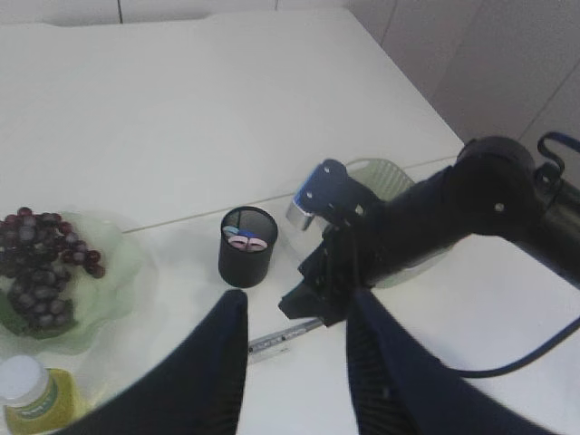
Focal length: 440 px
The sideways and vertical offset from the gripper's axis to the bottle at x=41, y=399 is 22.3cm left and 23.1cm down.
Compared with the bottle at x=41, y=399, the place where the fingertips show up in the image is higher.
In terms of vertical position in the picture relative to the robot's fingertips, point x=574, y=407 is further down.
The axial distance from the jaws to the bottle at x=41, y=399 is 20.5cm.
